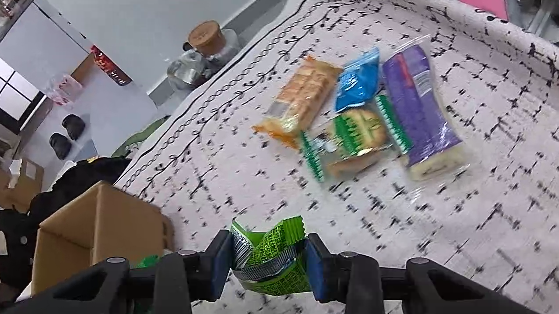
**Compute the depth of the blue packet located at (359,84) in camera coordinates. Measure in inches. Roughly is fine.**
11 inches

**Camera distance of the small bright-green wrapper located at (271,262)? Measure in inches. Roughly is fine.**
5 inches

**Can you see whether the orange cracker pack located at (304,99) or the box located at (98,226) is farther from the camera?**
the orange cracker pack

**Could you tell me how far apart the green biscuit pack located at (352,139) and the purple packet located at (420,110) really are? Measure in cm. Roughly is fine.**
6 centimeters

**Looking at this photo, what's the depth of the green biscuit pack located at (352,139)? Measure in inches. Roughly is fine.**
10 inches

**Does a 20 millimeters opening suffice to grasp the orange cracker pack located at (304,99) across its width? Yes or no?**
no

